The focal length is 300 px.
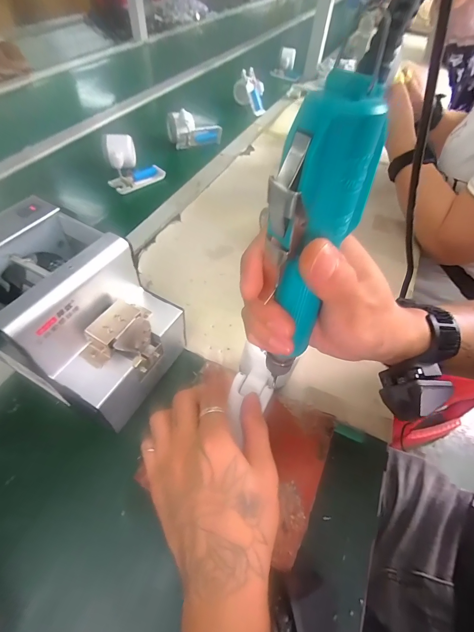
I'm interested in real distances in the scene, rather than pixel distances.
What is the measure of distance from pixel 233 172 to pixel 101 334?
49.2 cm

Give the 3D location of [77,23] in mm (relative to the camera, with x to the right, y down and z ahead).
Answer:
(-657, -1206, 1258)

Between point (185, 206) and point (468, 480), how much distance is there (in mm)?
1210

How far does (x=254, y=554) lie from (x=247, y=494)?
0.034 meters

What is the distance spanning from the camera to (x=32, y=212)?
11.33 inches

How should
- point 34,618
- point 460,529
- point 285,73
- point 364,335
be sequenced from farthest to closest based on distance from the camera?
point 285,73 > point 460,529 > point 34,618 > point 364,335

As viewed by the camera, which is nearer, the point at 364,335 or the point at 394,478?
the point at 364,335

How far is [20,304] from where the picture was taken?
22.7 centimetres

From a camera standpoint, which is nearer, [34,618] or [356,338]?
[356,338]

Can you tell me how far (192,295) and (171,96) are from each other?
97.4cm

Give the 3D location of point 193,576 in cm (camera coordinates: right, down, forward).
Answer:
(-2.7, 16.4, 19.1)

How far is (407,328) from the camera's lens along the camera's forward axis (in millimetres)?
216

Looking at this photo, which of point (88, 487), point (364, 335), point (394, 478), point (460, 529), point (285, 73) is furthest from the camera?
point (285, 73)

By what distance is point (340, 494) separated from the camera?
0.298m

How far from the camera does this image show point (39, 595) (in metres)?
0.239

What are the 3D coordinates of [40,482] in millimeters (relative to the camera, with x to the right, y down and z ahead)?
(-185, 158, 288)

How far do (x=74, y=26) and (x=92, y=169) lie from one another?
28.36 inches

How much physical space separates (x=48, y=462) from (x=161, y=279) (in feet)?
0.839

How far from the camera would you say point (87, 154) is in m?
1.044

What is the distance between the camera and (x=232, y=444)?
22.3 centimetres

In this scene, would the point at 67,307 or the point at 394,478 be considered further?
the point at 394,478

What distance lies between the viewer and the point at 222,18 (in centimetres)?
149.3

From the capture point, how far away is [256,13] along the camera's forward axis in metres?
1.800
